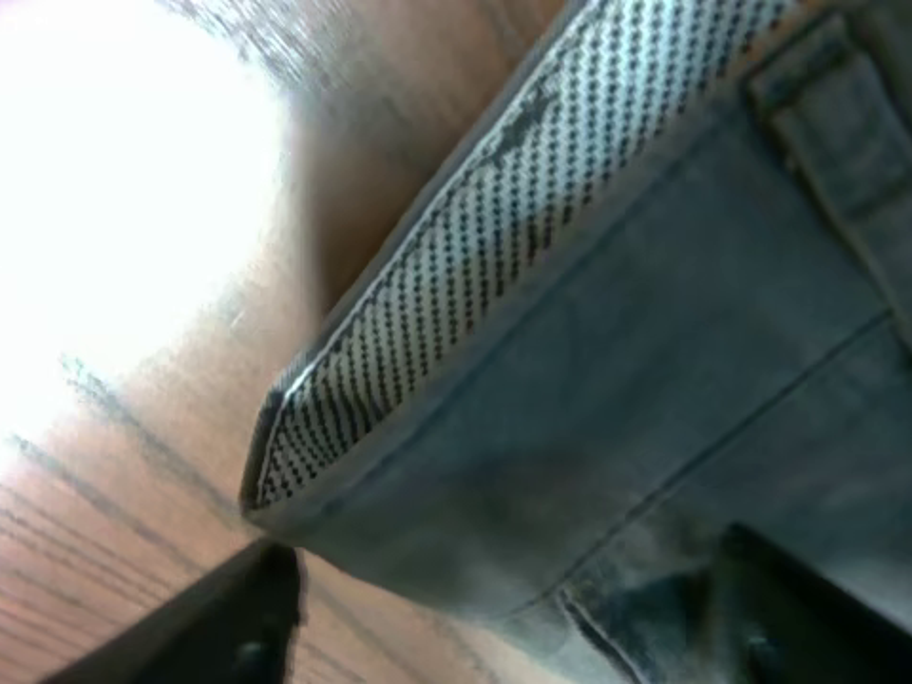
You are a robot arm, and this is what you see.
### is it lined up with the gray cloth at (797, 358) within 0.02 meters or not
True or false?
false

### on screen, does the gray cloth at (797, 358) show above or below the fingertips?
above

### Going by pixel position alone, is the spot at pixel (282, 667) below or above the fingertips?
below

